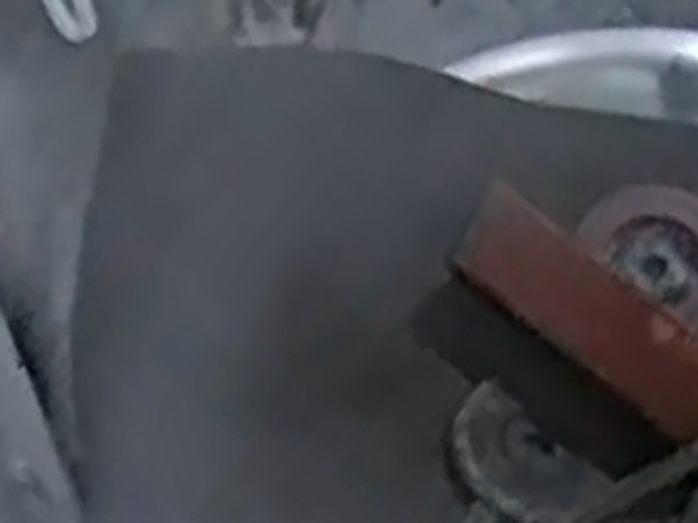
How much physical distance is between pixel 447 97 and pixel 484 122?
26 mm

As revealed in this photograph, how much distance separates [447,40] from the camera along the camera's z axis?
1.550m

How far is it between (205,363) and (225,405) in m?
0.026

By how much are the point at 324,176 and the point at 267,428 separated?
148 mm

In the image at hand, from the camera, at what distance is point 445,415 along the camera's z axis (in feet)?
2.959

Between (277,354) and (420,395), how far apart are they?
0.079 m

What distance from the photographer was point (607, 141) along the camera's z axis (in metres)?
0.993

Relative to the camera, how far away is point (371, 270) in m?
0.928

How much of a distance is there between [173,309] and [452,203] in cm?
16.5

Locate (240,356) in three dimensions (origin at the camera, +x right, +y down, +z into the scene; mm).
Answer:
(-57, 50, 903)

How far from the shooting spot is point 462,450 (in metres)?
0.892

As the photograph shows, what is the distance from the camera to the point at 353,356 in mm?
913

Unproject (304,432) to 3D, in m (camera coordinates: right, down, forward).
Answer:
(-0.023, 0.090, 0.893)

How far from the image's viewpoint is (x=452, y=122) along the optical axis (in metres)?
0.976

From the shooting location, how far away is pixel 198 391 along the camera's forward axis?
0.894 m

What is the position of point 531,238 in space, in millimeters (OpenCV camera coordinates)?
(97, -12, 899)

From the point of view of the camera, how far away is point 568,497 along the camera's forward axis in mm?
869

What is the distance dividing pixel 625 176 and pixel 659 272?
0.199ft
